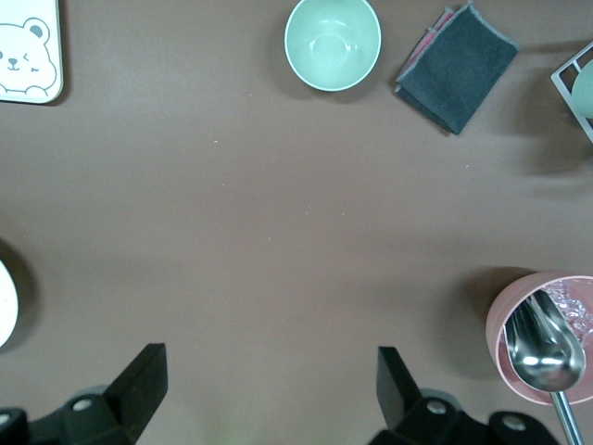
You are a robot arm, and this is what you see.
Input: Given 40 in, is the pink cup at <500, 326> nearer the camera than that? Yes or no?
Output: Yes
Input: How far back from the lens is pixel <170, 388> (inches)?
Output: About 23.8 in
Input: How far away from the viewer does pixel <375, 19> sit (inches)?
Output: About 17.2 in
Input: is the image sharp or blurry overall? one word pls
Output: Sharp
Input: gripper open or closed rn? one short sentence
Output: The gripper is open.
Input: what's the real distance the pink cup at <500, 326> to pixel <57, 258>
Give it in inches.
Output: About 26.2 in
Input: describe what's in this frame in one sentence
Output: A two-fingered black gripper is over a grey-brown surface with a mint green bowl, a folded dark cloth, a pink cup with a metal spoon, and a white item with a bear drawing near the edges.
